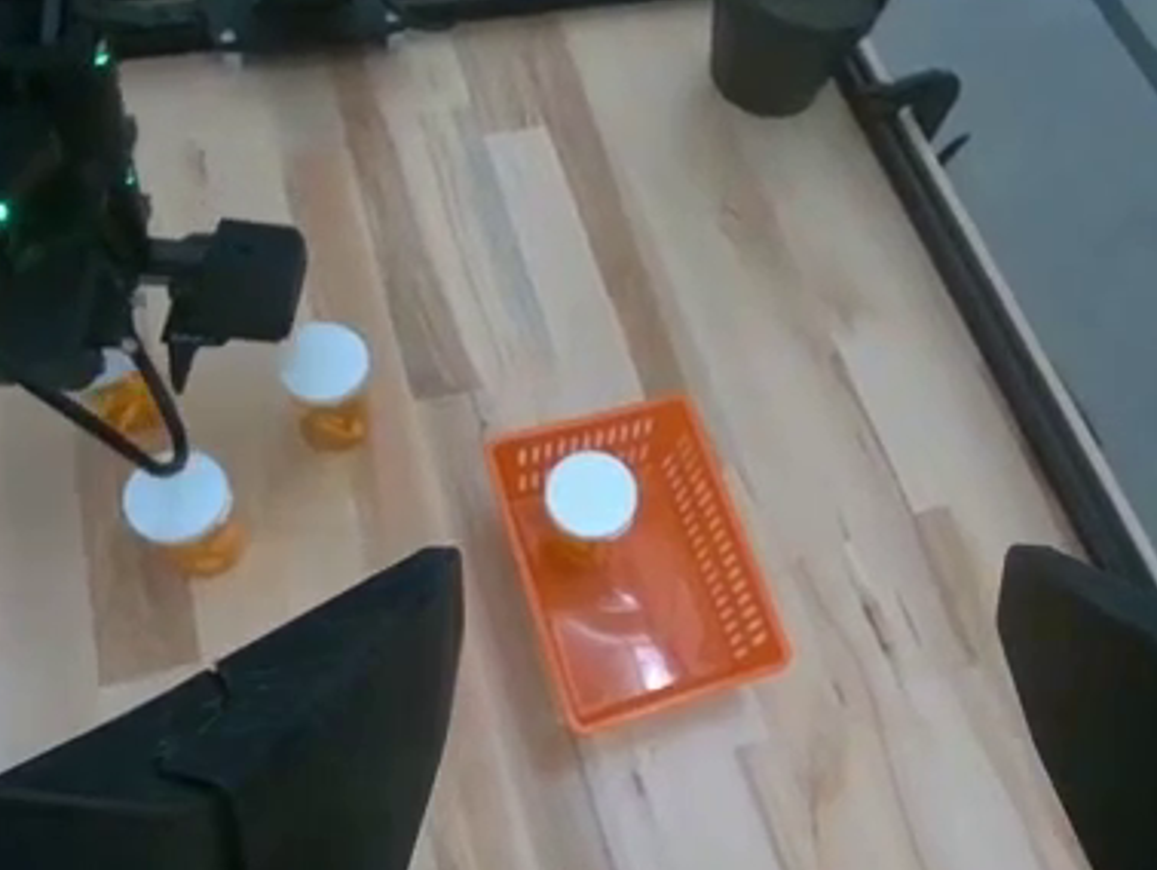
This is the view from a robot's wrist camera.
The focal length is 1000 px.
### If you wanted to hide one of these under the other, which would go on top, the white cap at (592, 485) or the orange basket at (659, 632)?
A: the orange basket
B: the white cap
A

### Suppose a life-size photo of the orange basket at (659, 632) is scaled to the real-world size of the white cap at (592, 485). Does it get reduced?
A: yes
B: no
A

